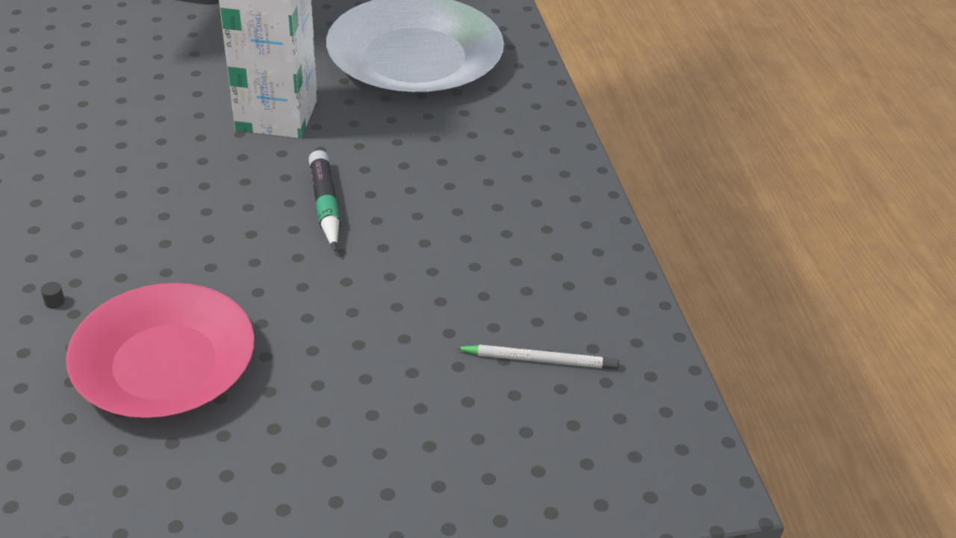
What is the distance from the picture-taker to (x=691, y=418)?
0.915 metres

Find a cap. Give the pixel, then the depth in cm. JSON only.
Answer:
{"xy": [52, 295], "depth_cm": 96.4}

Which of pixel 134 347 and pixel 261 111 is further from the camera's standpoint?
pixel 261 111

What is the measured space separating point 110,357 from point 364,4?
541 mm

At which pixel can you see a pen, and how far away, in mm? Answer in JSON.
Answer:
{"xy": [542, 356], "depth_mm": 946}

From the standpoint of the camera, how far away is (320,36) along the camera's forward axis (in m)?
1.287

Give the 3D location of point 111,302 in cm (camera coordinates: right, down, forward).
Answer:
(-29.4, 2.7, 95.3)

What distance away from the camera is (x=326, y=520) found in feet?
2.736

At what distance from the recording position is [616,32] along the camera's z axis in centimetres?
254.0

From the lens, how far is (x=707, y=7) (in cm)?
263.0

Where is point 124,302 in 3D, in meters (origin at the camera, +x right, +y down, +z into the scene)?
(-0.285, 0.027, 0.957)

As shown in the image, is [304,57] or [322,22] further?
[322,22]

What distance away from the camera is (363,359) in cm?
94.7

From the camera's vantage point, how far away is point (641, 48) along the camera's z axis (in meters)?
2.497

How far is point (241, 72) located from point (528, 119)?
0.937 feet

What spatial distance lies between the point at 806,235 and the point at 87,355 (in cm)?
146.1

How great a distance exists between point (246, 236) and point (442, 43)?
0.357 metres

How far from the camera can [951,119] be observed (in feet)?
7.726

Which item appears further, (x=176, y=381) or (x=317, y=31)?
(x=317, y=31)
